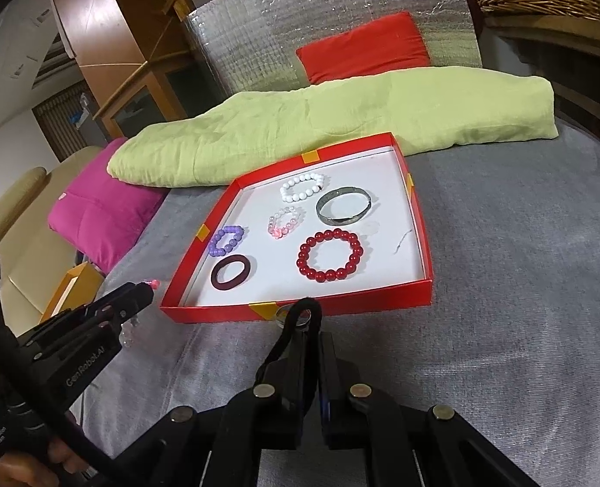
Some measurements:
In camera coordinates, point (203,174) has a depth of 45.3 cm.
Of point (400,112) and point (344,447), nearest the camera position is point (344,447).
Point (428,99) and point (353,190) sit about 21.2 cm from each other.
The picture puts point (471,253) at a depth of 19.0 cm.
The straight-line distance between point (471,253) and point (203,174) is 43.4 cm.
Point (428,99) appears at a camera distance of 33.2 cm.
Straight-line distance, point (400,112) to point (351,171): 13.3 cm.
